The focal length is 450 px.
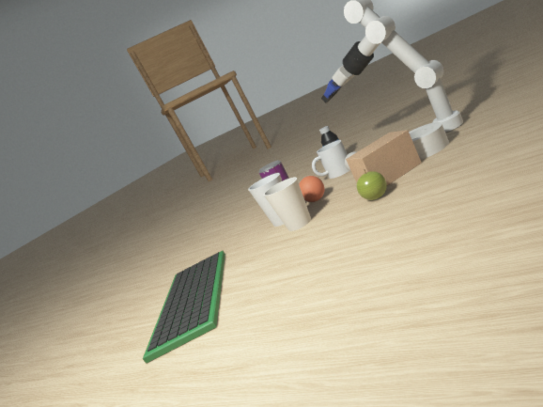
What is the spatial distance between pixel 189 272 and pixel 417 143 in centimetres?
60.2

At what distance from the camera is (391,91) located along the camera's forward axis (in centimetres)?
228.4

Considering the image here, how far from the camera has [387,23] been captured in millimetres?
1080

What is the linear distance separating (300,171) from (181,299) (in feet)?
2.547

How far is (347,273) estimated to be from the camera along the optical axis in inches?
26.77

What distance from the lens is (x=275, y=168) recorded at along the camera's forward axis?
3.801ft

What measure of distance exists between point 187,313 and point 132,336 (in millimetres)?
158

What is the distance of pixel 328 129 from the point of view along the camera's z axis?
1.346m

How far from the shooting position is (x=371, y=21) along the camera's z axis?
43.13 inches

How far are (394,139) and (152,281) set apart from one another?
2.314 feet

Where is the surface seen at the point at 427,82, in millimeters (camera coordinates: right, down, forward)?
(388, -300, 1084)

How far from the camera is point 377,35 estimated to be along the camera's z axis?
1.087 metres

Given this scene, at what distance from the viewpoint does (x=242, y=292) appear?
81.5 cm

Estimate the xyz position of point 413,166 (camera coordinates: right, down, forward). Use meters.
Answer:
(0.321, -0.083, 0.984)

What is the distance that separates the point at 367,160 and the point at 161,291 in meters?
0.565

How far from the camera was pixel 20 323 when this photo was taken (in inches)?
58.39

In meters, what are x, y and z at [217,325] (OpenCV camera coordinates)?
(-0.089, 0.202, 0.741)
